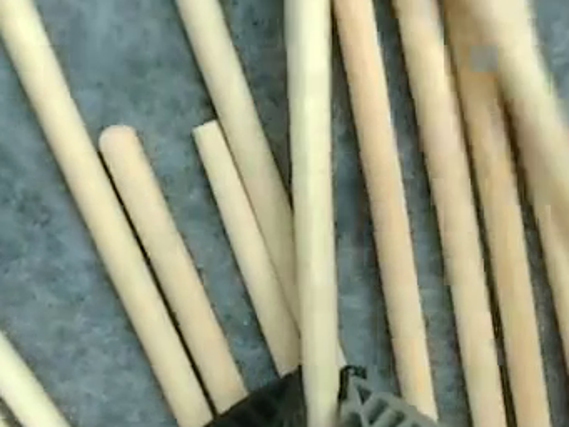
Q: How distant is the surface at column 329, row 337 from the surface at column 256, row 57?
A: roughly 4.3 centimeters
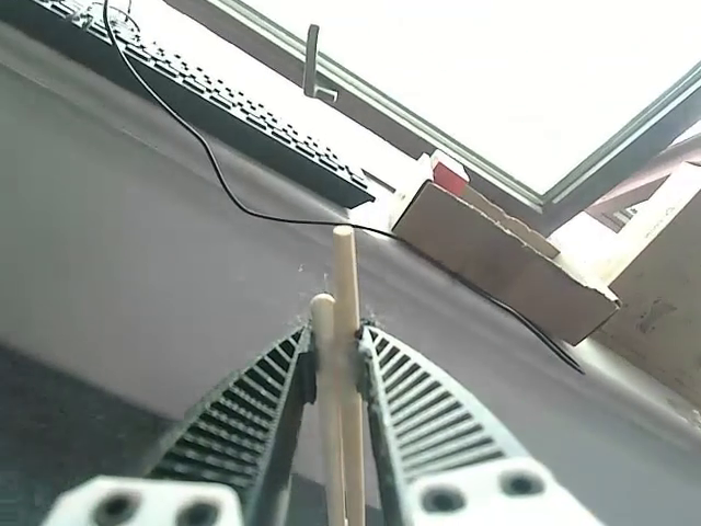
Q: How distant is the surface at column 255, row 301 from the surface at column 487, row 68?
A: roughly 47.4 centimeters
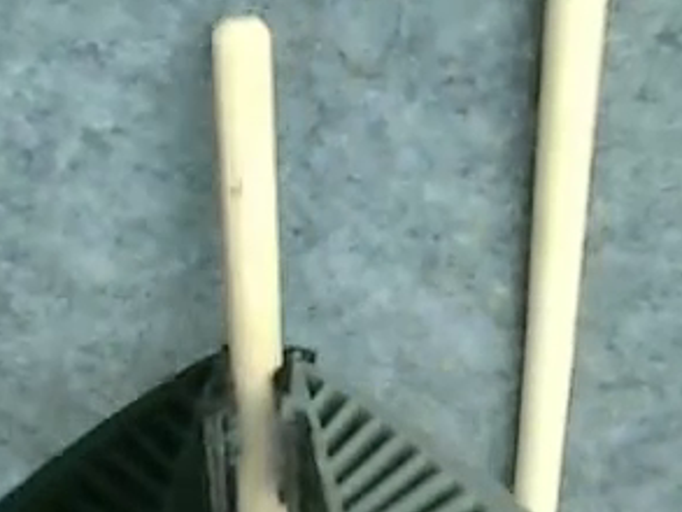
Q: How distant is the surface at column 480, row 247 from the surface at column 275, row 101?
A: roughly 2.9 centimeters
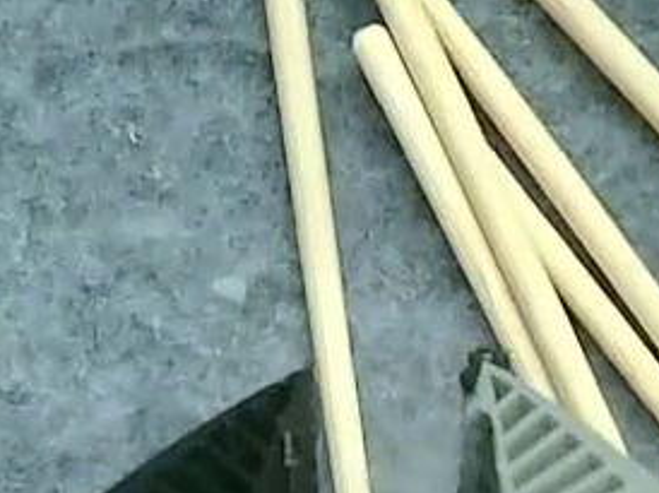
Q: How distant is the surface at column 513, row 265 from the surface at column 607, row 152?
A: roughly 2.1 centimeters
